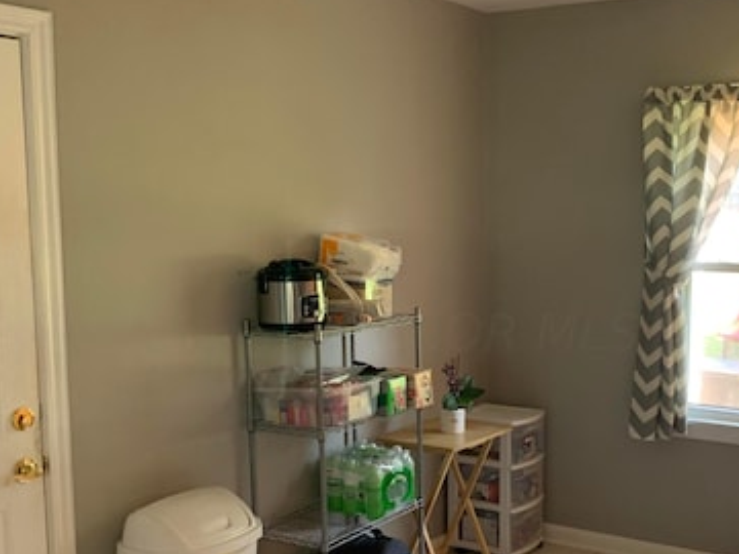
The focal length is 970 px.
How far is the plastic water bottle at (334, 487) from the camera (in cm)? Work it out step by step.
Edges: (335, 451), (334, 514)
Real size ≈ 23.2 cm
Size in the image = √((335 - 334)² + (514 - 451)²) = 63 px
Depth = focal length · real size / size in the image = 970 · 23.2 / 63 = 357.2 cm
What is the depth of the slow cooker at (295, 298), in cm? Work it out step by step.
Edges: (290, 258), (290, 329)
Real size ≈ 24.2 cm
Size in the image = 329 - 258 = 71 px
Depth = focal length · real size / size in the image = 970 · 24.2 / 71 = 330.6 cm
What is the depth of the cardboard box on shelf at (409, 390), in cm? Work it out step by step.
Edges: (389, 388), (433, 388)
Real size ≈ 17.2 cm
Size in the image = 433 - 389 = 44 px
Depth = focal length · real size / size in the image = 970 · 17.2 / 44 = 379.2 cm
